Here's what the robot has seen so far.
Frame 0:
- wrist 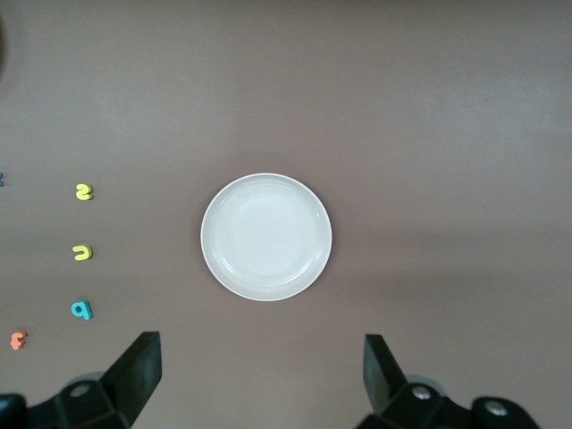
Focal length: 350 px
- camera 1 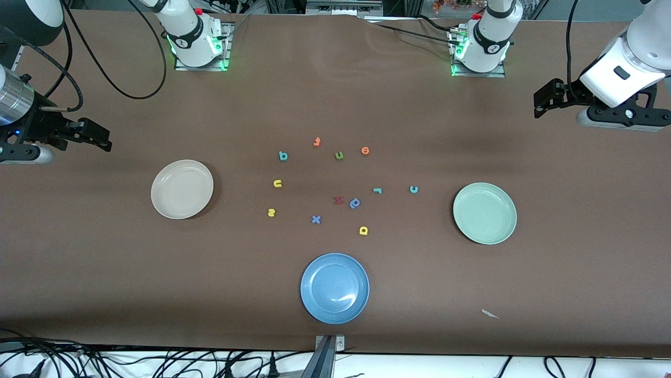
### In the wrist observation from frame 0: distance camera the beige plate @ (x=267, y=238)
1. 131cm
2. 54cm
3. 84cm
2.

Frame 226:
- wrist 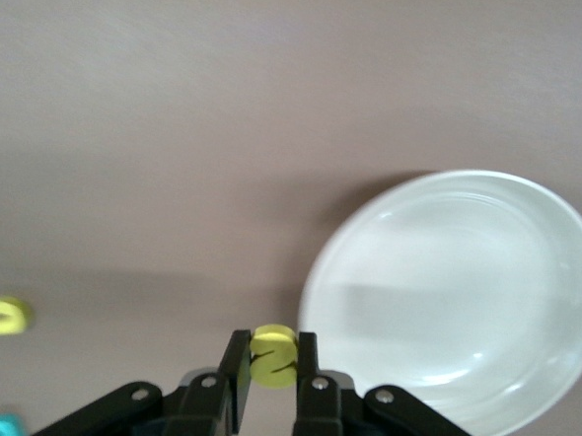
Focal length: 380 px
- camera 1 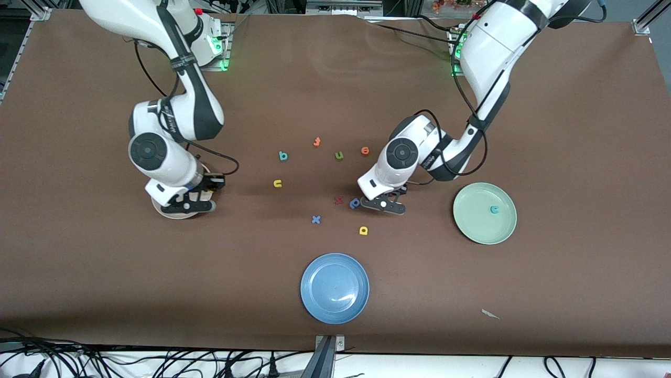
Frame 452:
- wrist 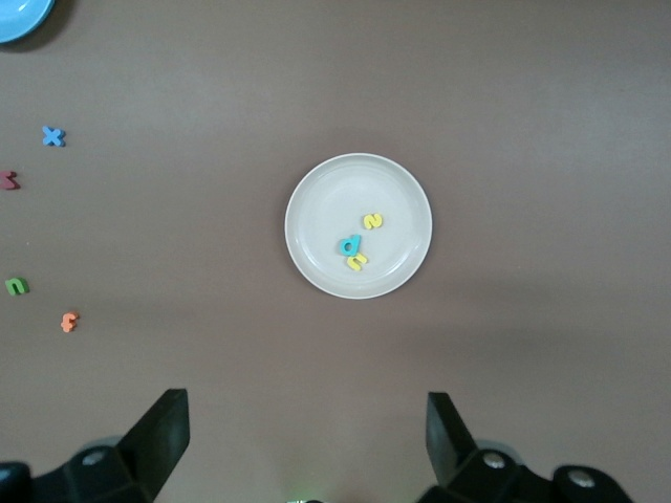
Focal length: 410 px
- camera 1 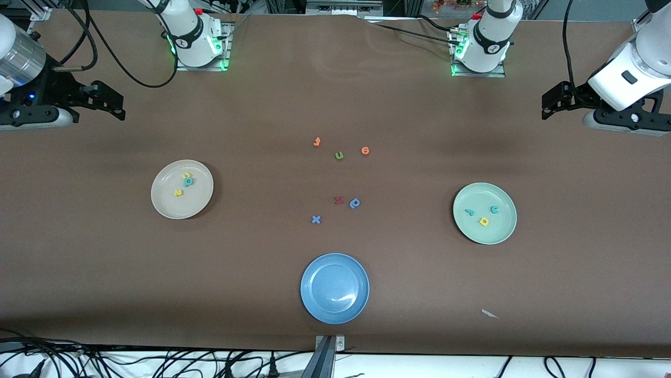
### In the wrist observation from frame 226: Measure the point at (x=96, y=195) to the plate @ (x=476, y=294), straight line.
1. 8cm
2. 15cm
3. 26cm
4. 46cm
3.

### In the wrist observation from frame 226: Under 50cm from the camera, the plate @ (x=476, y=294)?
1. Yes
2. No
1.

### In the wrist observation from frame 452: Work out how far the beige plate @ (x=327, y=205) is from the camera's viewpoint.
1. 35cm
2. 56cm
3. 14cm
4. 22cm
2.

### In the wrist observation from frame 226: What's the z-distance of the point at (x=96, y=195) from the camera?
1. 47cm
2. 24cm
2.

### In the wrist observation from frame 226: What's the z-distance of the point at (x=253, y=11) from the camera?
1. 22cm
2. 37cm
1.

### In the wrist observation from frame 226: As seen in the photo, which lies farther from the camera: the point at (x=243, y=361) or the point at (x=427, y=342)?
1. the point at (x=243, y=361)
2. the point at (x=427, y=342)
2.

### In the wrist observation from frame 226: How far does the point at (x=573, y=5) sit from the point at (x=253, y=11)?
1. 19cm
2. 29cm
1.

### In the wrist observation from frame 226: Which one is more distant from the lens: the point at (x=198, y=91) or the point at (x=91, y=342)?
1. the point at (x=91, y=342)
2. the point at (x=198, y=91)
1.

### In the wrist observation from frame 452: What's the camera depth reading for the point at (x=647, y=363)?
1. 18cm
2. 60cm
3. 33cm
2.

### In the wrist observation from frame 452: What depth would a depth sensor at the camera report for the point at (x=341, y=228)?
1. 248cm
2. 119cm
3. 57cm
3.

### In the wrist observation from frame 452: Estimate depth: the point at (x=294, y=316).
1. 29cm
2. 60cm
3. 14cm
2.

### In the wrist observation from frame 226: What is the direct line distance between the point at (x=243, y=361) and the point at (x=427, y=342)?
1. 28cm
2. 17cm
2.

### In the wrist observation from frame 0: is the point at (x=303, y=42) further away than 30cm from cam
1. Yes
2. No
1.

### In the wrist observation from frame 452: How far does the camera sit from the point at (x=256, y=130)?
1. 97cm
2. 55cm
2.

